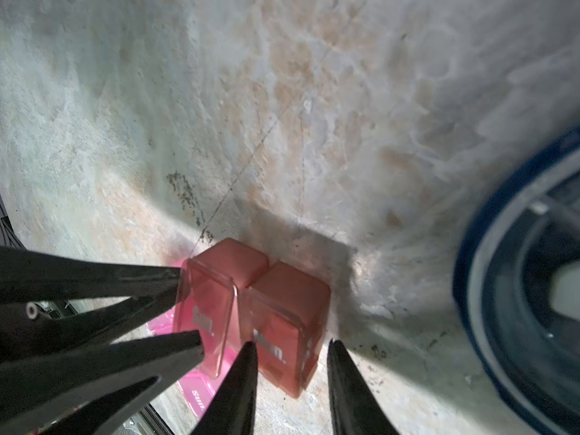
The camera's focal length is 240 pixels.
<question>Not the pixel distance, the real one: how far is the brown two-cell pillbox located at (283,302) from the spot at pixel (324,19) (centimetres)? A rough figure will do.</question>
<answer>8 centimetres.</answer>
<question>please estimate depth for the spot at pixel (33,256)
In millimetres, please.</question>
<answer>80 millimetres.</answer>
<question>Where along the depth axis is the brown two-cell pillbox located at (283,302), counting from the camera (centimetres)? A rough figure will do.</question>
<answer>9 centimetres.</answer>
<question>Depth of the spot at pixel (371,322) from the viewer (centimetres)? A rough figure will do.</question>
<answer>9 centimetres.</answer>
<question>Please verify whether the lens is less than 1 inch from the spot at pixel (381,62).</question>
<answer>No.</answer>
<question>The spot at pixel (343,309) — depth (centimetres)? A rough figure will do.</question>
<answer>10 centimetres.</answer>
